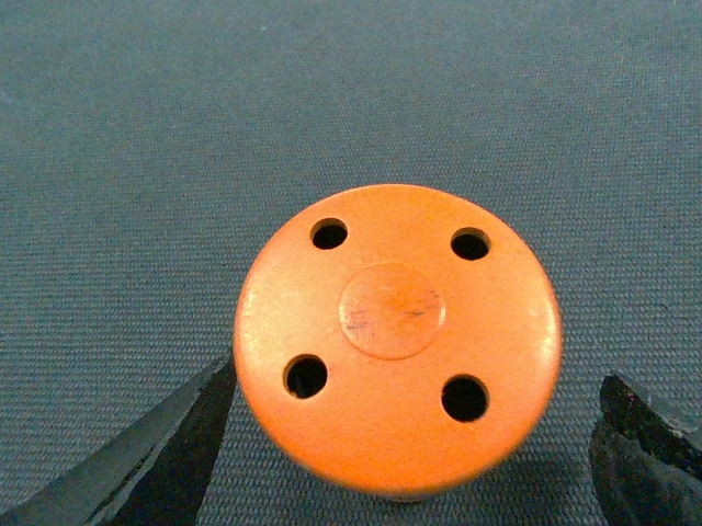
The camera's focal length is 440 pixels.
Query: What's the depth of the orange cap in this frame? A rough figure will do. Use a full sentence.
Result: The distance between the camera and the orange cap comes out to 68 millimetres.
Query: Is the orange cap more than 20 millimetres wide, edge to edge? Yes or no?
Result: yes
